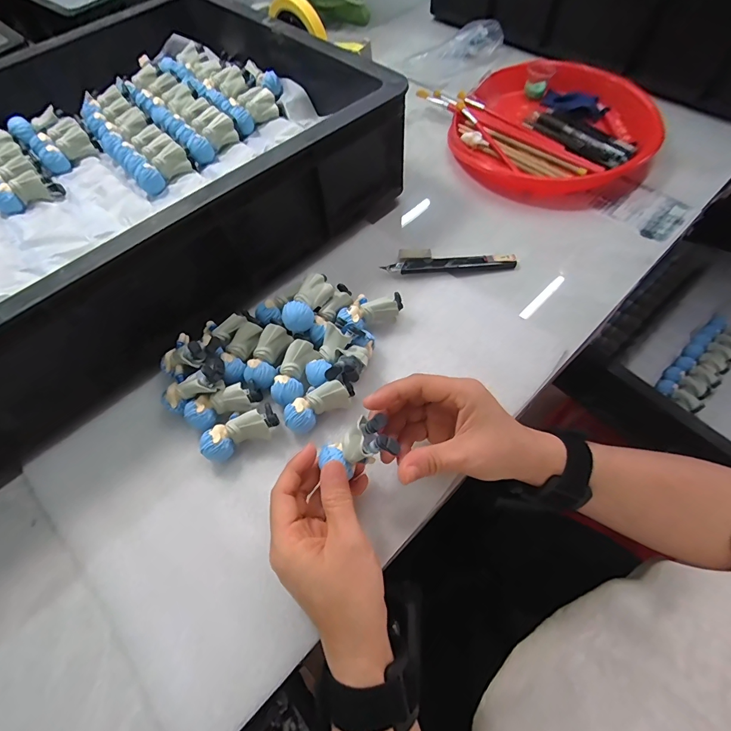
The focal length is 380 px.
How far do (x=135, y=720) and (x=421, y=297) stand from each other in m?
0.39

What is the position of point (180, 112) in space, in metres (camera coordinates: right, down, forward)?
(-0.212, -0.289, 0.436)

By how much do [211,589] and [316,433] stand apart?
0.14m

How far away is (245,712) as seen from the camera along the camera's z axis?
0.24 meters

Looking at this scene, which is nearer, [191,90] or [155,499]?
[155,499]

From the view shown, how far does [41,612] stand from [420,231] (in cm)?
48.5

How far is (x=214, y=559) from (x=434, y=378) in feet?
0.69

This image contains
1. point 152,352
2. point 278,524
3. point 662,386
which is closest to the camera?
point 278,524

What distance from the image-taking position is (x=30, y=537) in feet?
0.98

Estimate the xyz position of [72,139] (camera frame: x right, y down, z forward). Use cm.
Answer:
(-32.1, -24.8, 41.8)

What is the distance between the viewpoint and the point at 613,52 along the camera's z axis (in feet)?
1.86

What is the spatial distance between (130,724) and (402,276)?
1.312ft

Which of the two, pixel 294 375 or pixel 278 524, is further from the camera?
pixel 294 375

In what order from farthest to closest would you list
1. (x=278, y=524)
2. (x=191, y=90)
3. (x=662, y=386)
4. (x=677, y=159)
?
(x=662, y=386)
(x=677, y=159)
(x=191, y=90)
(x=278, y=524)

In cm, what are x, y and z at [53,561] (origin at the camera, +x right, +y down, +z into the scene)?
(-23.5, 14.8, 28.7)

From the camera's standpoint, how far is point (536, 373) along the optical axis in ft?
1.12

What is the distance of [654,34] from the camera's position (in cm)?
48.3

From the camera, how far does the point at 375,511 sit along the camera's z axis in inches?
11.44

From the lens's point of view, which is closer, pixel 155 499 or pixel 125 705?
pixel 125 705

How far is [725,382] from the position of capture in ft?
1.90

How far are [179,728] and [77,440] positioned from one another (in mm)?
228

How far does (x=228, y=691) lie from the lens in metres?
0.24

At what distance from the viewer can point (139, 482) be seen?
31.4cm
